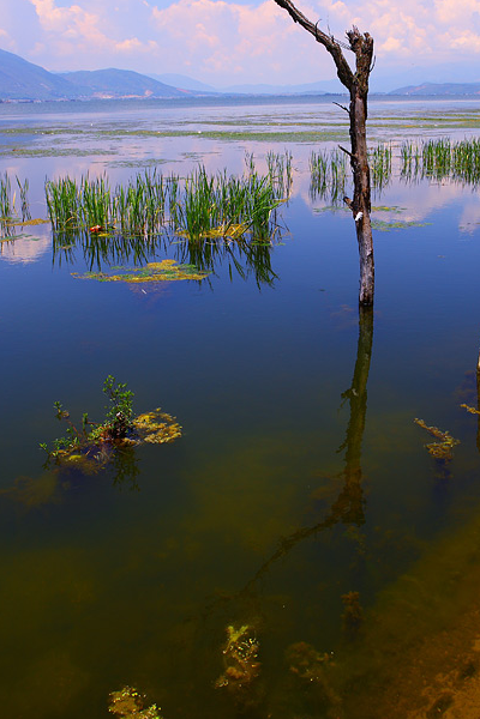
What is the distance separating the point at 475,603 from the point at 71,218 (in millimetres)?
11409

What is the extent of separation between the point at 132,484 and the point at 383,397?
8.18 ft

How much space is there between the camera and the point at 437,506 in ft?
13.2

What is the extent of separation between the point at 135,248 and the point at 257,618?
8.98 meters

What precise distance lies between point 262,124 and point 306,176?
26460 mm

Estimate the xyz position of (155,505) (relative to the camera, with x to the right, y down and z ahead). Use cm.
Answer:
(-58, 100, 423)

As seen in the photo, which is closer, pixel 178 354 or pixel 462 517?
pixel 462 517

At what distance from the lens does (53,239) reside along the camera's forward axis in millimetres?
12041

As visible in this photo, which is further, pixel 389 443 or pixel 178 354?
pixel 178 354

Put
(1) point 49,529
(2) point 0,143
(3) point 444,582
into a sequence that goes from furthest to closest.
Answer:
(2) point 0,143, (1) point 49,529, (3) point 444,582

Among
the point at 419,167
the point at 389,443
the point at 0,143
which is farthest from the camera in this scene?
the point at 0,143

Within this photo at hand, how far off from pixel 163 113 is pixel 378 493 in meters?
75.9

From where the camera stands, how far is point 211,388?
583 centimetres

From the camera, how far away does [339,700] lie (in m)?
2.76

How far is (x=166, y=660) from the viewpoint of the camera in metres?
3.04

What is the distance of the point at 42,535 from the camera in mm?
3960

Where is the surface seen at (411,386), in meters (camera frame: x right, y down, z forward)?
(1.69, 0.26, 5.74)

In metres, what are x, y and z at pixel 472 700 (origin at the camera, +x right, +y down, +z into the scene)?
(1.02, 1.49, 2.65)

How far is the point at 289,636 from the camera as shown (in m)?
3.11

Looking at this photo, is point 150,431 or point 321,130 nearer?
point 150,431

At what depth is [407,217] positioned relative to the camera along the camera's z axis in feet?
42.4

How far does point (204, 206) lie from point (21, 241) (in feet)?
12.4

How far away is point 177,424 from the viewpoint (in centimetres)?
518
